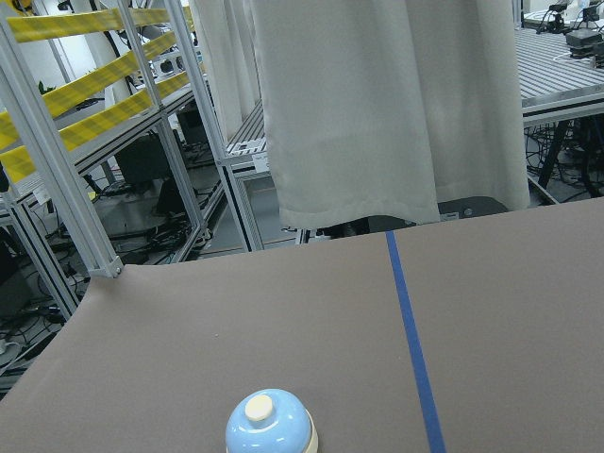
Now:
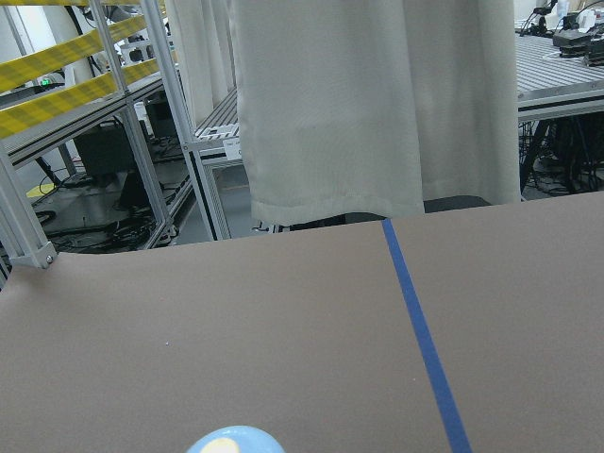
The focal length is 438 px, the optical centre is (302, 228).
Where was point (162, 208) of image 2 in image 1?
[197, 213]
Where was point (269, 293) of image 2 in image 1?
[293, 294]
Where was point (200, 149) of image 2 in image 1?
[232, 164]
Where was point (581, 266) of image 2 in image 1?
[542, 269]
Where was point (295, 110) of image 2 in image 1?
[316, 126]
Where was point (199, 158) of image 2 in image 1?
[231, 171]
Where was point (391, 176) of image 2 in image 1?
[406, 181]
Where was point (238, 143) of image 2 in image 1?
[265, 157]
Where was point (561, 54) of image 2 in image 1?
[571, 55]
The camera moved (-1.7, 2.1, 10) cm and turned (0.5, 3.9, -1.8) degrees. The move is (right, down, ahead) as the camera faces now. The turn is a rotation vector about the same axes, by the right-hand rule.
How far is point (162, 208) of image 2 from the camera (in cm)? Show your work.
Match in image 1: (197, 213)
Lens distortion: small
With the camera's turn undone = (197, 213) rotated by (-0.5, -3.9, 1.8) degrees = (165, 213)
Disparity in y = 213 - 208 = 5 px, too small to triangulate
Depth by eye: about 226.1 cm
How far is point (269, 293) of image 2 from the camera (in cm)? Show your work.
Match in image 1: (293, 294)
Lens distortion: small
With the camera's turn undone = (293, 294) rotated by (-0.5, -3.9, 1.8) degrees = (261, 297)
Disparity in x = 261 - 269 = -8 px, too small to triangulate
Depth by eye: about 38.9 cm
